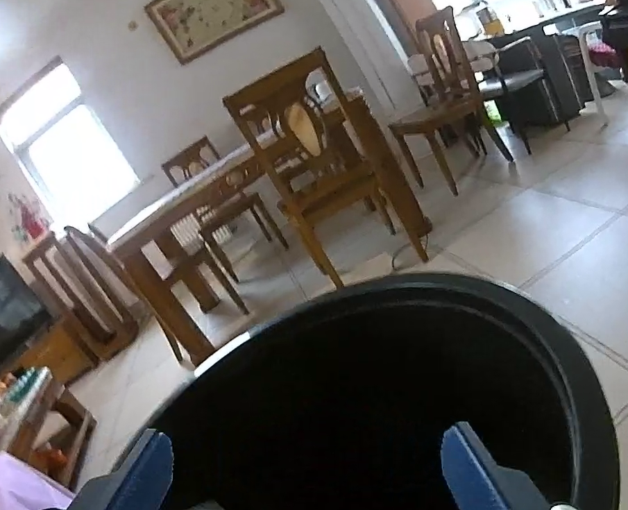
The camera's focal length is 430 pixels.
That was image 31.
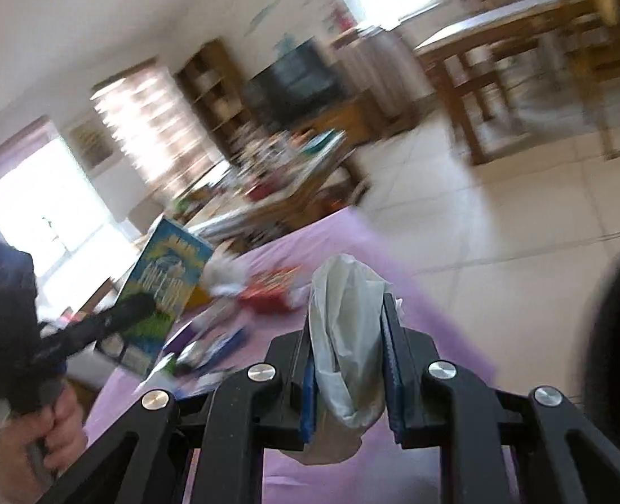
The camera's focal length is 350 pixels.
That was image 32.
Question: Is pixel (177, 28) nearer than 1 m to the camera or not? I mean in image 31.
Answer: No.

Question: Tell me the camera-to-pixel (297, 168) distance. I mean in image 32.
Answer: 2.11 m.

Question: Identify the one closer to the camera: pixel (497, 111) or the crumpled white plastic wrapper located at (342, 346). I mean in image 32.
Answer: The crumpled white plastic wrapper located at (342, 346).

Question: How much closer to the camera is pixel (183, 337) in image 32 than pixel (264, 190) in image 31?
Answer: 2.61 m.

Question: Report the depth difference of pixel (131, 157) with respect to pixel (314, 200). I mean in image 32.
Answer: 1.44 m.

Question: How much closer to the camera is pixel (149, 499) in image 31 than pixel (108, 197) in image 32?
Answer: 3.17 m.

